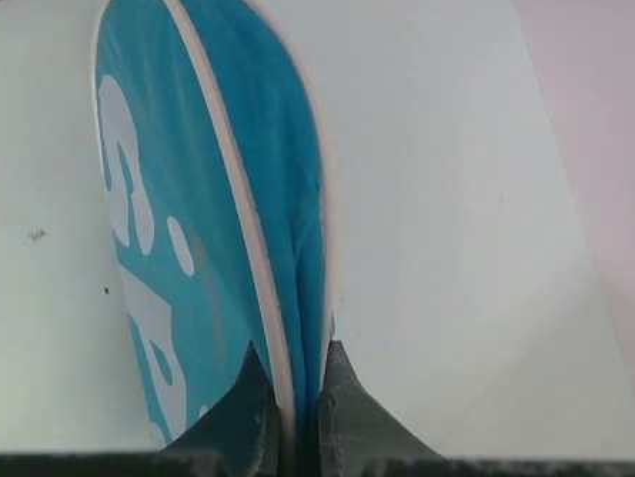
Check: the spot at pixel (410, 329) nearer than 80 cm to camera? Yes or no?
Yes

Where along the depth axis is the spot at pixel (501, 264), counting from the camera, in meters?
About 0.469 m

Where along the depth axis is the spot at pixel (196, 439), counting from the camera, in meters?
About 0.080 m

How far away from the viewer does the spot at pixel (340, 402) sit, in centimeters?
About 9.6 cm

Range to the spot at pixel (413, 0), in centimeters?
About 39.0 cm

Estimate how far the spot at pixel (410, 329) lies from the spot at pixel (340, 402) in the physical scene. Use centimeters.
About 34.5 cm

